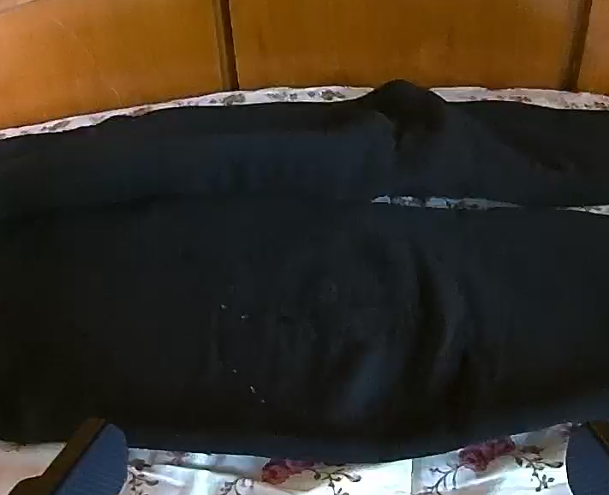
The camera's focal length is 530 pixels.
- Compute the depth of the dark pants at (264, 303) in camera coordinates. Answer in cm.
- 31.1 centimeters
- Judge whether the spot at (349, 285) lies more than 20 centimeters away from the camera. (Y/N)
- Y
